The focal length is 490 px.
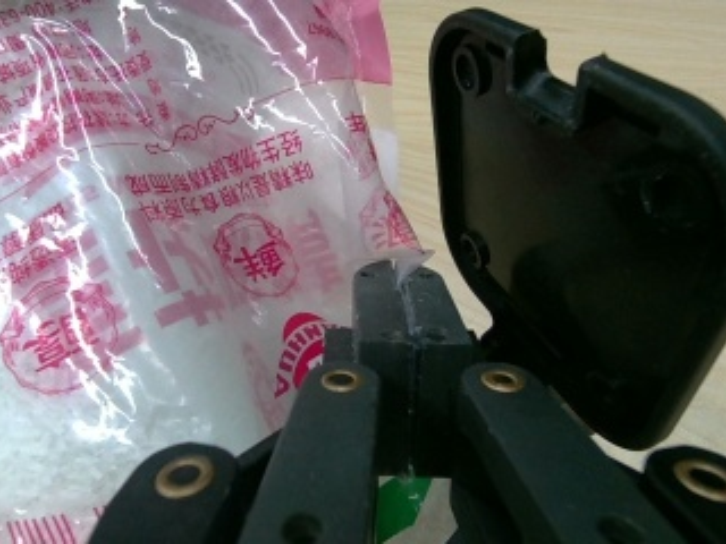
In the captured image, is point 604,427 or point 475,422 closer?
point 475,422

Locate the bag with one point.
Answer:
(155, 227)

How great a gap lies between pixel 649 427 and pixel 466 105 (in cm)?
7.1

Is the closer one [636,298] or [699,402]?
[636,298]

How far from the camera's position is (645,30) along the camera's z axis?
354 millimetres

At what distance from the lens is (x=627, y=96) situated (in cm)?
6.3

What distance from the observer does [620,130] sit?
0.221 ft

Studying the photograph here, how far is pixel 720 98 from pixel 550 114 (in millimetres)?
286

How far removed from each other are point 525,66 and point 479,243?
0.055 metres

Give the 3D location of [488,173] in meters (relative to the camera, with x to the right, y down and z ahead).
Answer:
(0.028, -0.022, 0.109)

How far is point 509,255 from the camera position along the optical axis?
11.7cm

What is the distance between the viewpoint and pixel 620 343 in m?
0.089

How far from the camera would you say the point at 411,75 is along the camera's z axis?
406mm

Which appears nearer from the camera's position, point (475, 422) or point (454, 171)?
point (475, 422)

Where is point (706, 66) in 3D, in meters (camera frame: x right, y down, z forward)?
(0.213, -0.127, 0.308)

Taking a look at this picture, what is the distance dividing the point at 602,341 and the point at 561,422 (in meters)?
0.038

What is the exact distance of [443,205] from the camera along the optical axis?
5.20 inches

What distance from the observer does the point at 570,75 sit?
34.4 centimetres
